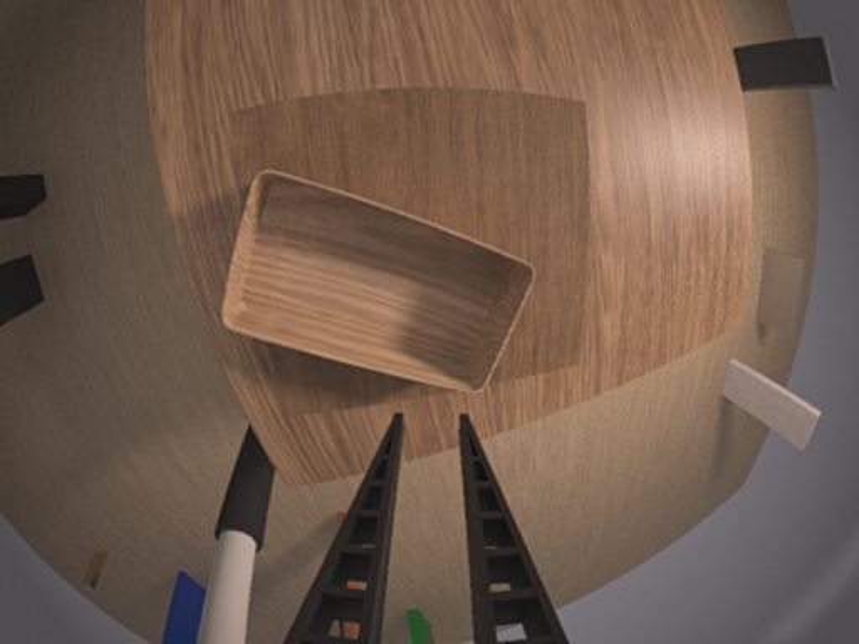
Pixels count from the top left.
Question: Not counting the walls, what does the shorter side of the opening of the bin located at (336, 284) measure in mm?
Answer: 150

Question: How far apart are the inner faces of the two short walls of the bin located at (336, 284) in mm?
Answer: 282

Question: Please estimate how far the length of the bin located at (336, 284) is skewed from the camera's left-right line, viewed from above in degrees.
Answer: 21

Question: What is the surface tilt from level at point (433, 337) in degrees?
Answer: 0

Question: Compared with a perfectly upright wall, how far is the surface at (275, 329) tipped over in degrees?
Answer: 0

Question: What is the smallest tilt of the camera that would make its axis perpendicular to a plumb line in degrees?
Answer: 66

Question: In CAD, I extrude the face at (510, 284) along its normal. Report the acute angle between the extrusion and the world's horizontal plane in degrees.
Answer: 1

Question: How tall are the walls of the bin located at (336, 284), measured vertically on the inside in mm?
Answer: 65

